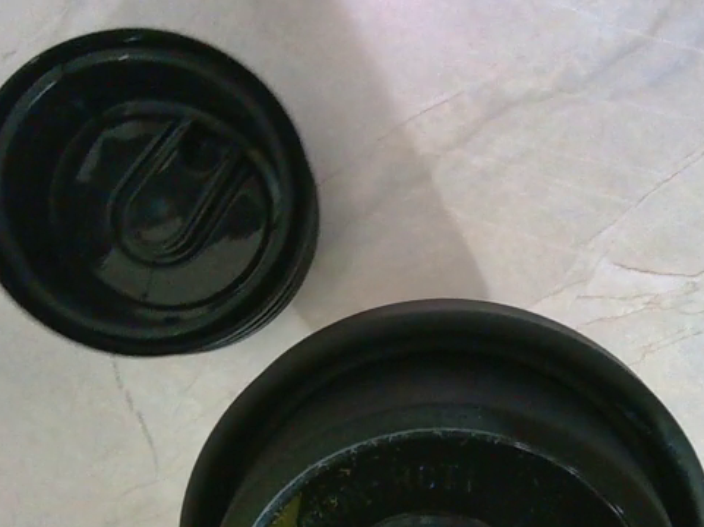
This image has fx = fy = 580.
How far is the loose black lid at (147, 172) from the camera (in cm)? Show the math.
Physical size ≈ 8.9 cm
Edges: (147, 30), (147, 354)
Apparent size = 354 - 30 = 324 px
Depth = focal length · physical size / apparent size = 580 · 8.9 / 324 = 15.9 cm
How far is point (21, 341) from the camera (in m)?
0.208
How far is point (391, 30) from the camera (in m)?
0.194
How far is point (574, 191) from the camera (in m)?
0.199
